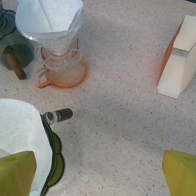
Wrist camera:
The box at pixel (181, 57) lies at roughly 16.1 inches from the camera.
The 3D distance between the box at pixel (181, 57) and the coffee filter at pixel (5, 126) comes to 16.5 inches.
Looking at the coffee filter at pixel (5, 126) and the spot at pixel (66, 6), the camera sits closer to the coffee filter at pixel (5, 126).
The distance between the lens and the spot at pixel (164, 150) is 12.7 inches.
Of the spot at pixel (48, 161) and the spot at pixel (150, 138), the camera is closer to the spot at pixel (48, 161).
